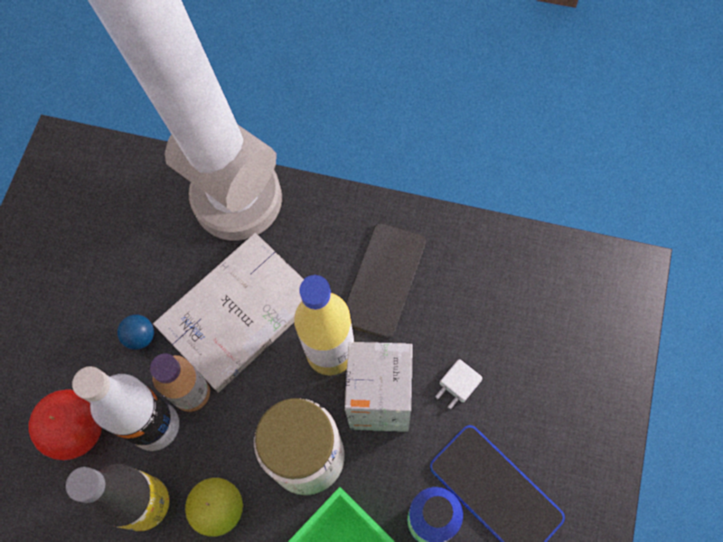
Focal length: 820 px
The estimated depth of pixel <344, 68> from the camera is 214.4 centimetres.
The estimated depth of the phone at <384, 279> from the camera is 104.1 centimetres.
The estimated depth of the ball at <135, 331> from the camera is 99.3 centimetres.
